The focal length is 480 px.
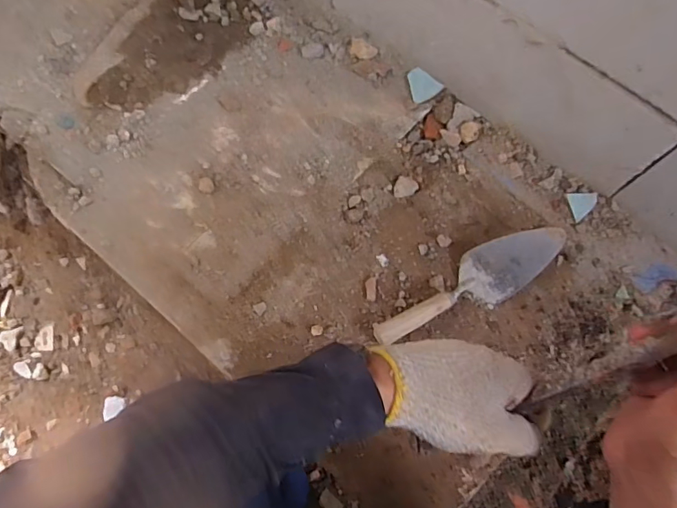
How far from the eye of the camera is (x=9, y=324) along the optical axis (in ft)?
2.919

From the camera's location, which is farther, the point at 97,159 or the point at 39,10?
the point at 39,10

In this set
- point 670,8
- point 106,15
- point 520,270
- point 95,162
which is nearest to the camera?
point 670,8

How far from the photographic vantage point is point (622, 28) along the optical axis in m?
0.589

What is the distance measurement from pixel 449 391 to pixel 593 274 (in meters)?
0.548

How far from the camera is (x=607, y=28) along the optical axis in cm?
60.1

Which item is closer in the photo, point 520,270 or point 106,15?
point 520,270

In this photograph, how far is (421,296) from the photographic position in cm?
73.6

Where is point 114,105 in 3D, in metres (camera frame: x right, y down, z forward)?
(-0.395, -0.260, 0.845)

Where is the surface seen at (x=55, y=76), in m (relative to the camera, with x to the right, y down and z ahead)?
(-0.520, -0.323, 0.881)

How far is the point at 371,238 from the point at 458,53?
33.5cm

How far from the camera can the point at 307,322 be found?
72.1 cm

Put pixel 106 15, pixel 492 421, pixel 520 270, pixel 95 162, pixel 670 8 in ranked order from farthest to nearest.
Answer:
pixel 106 15
pixel 95 162
pixel 520 270
pixel 670 8
pixel 492 421

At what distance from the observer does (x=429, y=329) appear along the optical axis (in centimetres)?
71.7

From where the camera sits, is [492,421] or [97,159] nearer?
[492,421]

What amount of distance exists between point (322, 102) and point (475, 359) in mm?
629

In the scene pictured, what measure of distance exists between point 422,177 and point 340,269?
0.219 m

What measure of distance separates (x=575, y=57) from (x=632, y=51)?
0.238 feet

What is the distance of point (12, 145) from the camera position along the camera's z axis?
889 millimetres

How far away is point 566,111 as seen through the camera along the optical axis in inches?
28.75

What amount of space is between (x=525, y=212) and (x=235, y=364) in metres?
0.525

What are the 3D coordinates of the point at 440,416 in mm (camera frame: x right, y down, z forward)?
(69, 111, 320)

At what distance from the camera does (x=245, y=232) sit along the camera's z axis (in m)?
0.766
